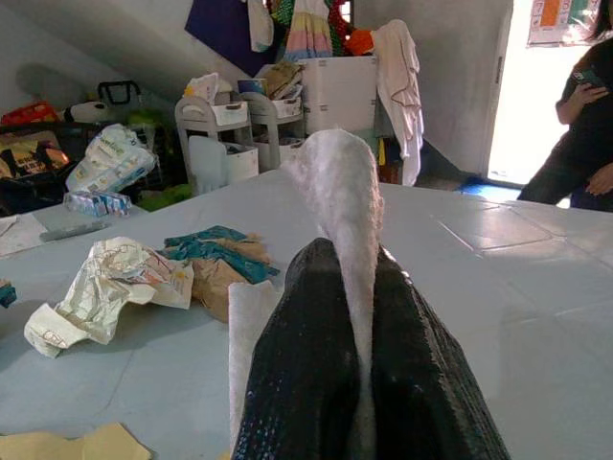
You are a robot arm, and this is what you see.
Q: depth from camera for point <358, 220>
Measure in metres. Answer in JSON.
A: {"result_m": 0.075}
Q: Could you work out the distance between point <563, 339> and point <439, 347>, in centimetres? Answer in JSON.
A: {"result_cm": 30.7}
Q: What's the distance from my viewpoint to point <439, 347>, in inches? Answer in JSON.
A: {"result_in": 2.4}
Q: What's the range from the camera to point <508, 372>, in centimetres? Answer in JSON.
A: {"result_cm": 27.0}
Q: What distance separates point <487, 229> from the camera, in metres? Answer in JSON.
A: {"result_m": 0.508}
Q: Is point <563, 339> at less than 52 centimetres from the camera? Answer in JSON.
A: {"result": true}
